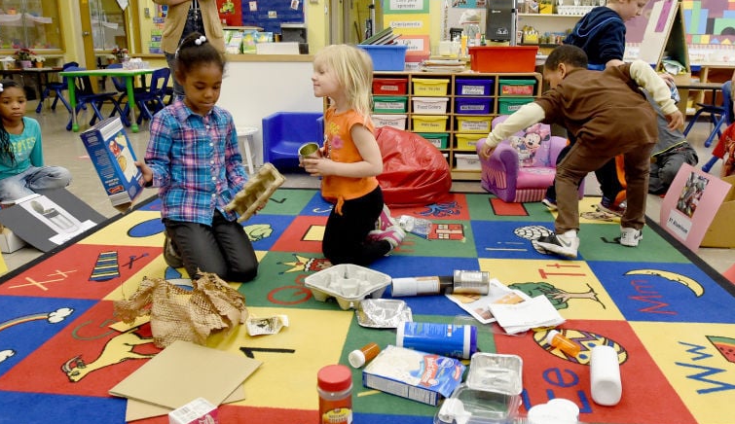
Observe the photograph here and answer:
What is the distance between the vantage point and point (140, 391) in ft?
6.24

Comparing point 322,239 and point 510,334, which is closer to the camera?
point 510,334

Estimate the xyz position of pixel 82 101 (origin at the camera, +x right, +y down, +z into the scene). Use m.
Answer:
(-3.45, -1.34, 7.63)

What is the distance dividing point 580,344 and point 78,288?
6.88 feet

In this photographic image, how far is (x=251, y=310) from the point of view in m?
2.48

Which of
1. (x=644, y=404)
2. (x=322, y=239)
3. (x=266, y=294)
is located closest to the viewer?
(x=644, y=404)

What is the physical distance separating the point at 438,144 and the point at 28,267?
2929mm

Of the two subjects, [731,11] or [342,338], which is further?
[731,11]

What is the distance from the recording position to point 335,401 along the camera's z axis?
1591mm

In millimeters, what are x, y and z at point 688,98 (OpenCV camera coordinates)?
(4752, -1675, 8733)

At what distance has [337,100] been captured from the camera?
2.82 metres

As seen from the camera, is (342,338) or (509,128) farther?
(509,128)

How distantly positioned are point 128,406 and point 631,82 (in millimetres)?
2695

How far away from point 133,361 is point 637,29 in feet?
28.6

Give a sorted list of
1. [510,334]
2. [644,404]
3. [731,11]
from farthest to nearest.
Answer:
[731,11], [510,334], [644,404]

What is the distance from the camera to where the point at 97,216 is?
368 cm

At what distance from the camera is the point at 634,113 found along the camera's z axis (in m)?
2.92

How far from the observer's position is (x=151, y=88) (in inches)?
309

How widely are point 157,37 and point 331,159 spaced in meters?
7.85

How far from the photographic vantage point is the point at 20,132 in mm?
3605

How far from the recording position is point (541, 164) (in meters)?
4.27

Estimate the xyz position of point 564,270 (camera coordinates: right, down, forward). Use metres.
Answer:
(0.94, 0.28, 2.84)

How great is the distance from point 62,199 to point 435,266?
2207 mm
